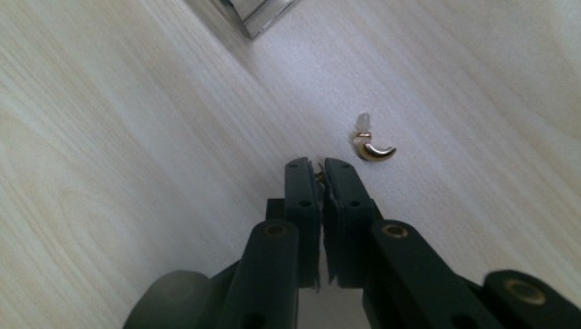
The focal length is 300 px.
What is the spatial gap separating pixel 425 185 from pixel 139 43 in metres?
0.119

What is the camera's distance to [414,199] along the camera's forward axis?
112mm

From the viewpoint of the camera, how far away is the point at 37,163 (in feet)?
0.377

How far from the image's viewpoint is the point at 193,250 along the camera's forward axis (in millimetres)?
116

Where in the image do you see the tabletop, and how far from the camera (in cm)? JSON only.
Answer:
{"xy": [139, 137], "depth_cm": 11.3}

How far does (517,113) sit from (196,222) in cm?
12.6

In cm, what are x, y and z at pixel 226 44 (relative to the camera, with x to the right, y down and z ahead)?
(-2.3, -4.4, 10.9)

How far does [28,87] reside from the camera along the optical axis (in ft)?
0.369

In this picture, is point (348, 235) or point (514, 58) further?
point (514, 58)

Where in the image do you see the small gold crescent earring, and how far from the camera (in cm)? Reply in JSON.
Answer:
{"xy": [373, 150], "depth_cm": 10.7}

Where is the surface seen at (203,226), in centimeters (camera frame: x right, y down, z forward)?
(-3.4, 2.4, 11.5)

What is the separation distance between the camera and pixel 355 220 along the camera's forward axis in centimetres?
7.2

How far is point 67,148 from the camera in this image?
0.114 metres

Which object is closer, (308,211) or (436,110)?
(308,211)

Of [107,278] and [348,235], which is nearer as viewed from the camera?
[348,235]

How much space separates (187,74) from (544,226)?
0.146 meters

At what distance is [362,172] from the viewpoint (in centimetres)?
11.2

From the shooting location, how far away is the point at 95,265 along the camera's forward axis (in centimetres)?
11.8
